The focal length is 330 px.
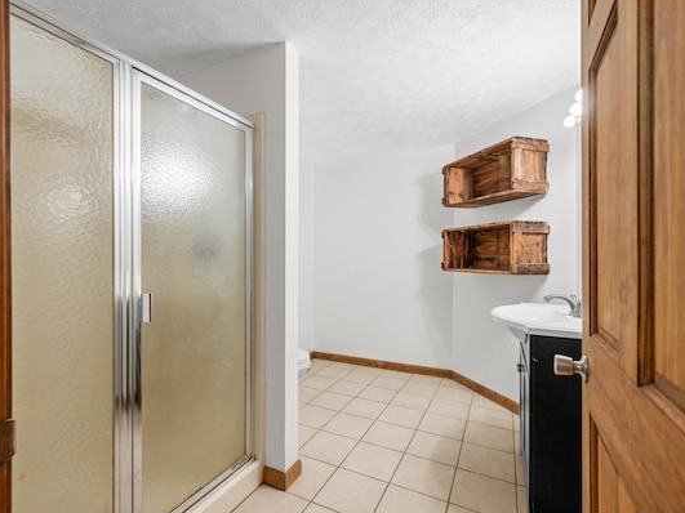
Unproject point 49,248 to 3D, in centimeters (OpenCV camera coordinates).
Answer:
(-86, -2, 95)

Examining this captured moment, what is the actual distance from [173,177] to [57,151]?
408 millimetres

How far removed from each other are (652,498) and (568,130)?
2.43 m

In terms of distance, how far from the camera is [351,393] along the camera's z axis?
114 inches

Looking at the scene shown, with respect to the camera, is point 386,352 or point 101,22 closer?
point 101,22

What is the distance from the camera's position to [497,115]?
261 cm

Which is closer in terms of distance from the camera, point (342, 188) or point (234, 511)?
point (234, 511)

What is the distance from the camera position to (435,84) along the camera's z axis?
2.16 metres

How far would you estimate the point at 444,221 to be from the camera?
321cm

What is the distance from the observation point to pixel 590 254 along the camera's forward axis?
2.64 ft

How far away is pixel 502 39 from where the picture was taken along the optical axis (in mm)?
1717

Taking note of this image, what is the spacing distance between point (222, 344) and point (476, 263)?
219 cm

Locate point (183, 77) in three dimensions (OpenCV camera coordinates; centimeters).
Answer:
(-97, -108, 201)

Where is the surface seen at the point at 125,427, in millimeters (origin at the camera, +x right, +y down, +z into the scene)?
(-763, 602, 1137)

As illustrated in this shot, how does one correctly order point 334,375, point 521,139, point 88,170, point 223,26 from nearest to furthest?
point 88,170 < point 223,26 < point 521,139 < point 334,375

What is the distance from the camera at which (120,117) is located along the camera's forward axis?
1151 mm

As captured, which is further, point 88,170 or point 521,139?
point 521,139

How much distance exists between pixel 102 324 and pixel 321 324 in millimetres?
2898

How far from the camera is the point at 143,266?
1.23m

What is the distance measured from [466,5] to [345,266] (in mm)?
2606

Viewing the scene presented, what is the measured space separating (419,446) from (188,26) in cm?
264

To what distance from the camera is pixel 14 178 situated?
0.85 metres

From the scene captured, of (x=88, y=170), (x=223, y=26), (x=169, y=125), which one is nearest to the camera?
(x=88, y=170)
